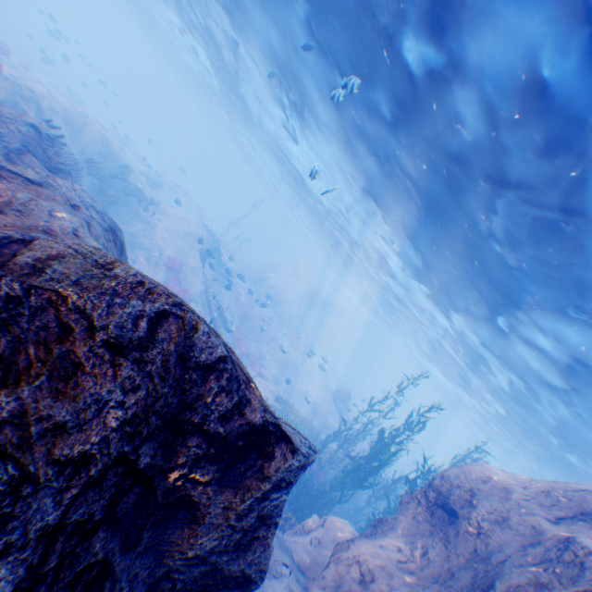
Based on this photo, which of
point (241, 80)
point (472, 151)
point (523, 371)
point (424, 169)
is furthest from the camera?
point (241, 80)

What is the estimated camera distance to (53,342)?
5.70 feet

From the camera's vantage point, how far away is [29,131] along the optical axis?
7.24m

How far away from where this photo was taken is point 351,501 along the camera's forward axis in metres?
16.5

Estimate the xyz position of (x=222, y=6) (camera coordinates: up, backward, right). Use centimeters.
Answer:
(1545, -1577, -392)

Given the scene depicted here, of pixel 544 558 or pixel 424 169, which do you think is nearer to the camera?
pixel 544 558

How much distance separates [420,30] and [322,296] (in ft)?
110

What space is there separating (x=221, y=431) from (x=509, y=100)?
345 inches

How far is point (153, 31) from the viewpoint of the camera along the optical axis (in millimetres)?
39188

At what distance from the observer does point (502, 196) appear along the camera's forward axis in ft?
28.5

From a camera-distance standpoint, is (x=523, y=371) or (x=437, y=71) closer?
(x=437, y=71)

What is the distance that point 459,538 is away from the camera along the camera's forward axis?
20.4 feet

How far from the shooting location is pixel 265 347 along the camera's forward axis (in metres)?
25.5

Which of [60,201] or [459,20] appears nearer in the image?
[60,201]

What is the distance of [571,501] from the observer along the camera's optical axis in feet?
20.2

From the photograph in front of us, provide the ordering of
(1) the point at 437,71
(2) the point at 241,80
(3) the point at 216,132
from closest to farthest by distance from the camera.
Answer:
(1) the point at 437,71 → (2) the point at 241,80 → (3) the point at 216,132

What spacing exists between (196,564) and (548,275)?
37.8 ft

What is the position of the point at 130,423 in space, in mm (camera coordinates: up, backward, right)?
(-827, -1926, -1074)

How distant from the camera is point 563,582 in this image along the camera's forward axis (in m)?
4.16

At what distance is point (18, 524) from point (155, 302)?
1443 millimetres

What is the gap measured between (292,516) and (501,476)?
7057mm

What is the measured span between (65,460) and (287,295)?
3495 cm

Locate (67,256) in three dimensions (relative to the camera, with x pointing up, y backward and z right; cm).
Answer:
(34, -259, -199)
